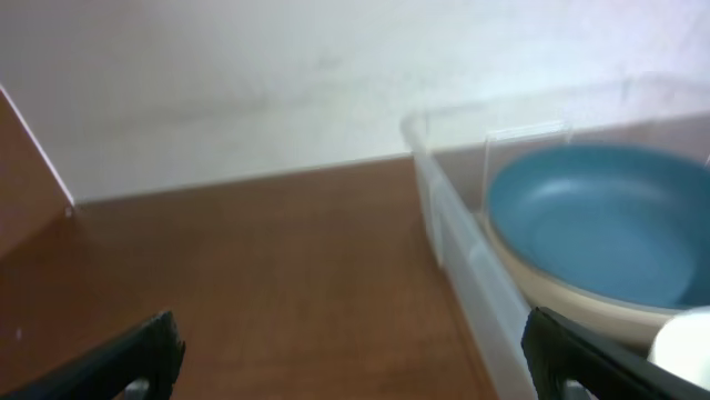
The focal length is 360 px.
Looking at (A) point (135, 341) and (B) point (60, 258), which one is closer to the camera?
(A) point (135, 341)

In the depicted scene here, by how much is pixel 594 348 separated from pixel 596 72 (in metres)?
0.635

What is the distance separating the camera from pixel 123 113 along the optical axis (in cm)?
59.1

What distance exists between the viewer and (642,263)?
298 millimetres

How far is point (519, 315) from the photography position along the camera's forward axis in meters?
0.154

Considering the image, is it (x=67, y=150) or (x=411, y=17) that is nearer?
(x=411, y=17)

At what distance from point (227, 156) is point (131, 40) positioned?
0.220 m

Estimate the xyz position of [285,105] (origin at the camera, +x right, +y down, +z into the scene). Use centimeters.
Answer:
(-11.5, -15.6, 58.6)

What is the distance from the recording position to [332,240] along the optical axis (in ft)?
1.451

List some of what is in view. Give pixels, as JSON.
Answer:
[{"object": "container wall", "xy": [460, 256]}]

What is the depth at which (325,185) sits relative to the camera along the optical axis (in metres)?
0.578

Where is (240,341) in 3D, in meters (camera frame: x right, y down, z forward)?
(-0.106, 0.128, 0.326)

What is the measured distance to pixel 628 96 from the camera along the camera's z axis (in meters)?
0.579

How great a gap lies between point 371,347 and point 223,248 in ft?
0.829

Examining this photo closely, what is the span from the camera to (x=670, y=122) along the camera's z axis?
23.08 inches

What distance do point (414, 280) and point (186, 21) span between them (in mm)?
490

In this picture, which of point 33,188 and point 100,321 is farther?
point 33,188

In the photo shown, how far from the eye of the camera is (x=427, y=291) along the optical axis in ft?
1.132
